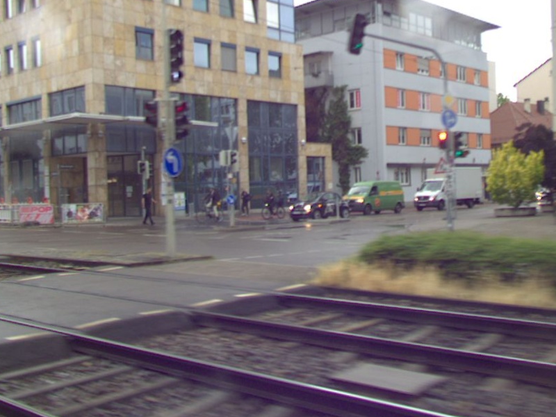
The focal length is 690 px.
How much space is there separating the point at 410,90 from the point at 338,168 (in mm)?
9011

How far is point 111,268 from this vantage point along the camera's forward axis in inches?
522

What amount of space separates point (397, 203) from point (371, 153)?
40.2ft

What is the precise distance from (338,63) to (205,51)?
738 inches

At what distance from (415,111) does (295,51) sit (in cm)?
1603

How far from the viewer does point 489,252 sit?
8.78m

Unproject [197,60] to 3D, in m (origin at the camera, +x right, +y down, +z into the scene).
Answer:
(-4.92, -8.87, 42.81)

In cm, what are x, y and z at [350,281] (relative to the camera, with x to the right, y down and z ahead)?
(101, 99, 961)

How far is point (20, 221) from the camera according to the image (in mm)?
34724

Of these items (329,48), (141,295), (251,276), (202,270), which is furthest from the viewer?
(329,48)

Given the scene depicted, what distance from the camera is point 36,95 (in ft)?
131

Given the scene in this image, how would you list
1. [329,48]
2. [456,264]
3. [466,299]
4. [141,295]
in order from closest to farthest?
[466,299] → [456,264] → [141,295] → [329,48]

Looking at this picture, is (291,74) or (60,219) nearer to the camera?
(60,219)

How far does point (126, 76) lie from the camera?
37.4 meters

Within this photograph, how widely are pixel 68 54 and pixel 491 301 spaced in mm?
33573

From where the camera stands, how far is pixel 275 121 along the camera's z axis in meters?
46.4

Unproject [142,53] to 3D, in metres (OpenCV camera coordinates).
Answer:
(-8.27, -9.19, 42.32)

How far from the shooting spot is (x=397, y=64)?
57.7 metres

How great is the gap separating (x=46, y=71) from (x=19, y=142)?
529cm

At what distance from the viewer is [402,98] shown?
193 feet

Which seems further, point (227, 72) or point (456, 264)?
point (227, 72)

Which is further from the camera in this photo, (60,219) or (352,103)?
(352,103)

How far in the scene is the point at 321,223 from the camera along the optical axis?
32.6 metres
